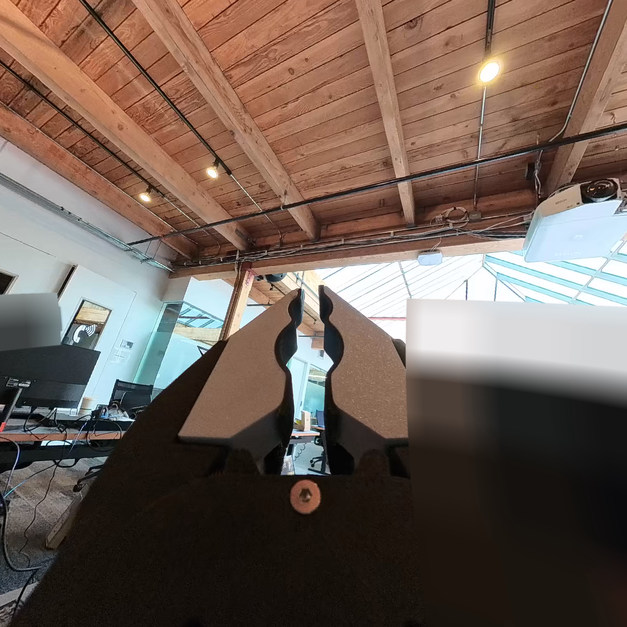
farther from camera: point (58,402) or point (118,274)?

point (118,274)

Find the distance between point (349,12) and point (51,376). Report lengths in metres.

2.74 meters

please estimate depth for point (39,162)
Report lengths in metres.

3.44 meters

